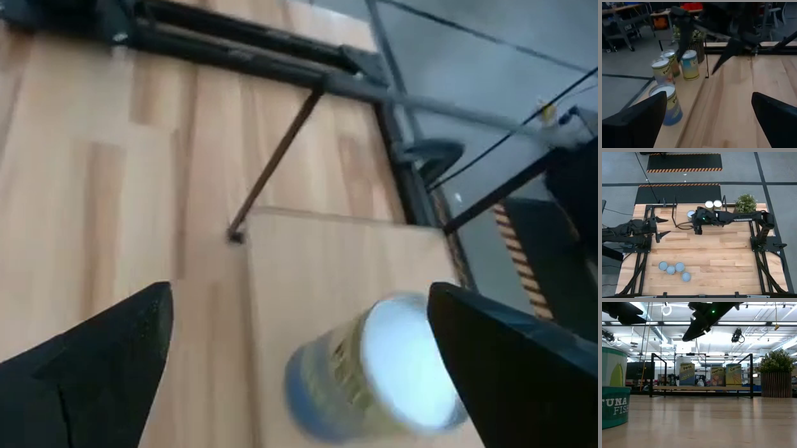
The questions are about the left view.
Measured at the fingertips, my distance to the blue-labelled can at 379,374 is 10.2 cm.
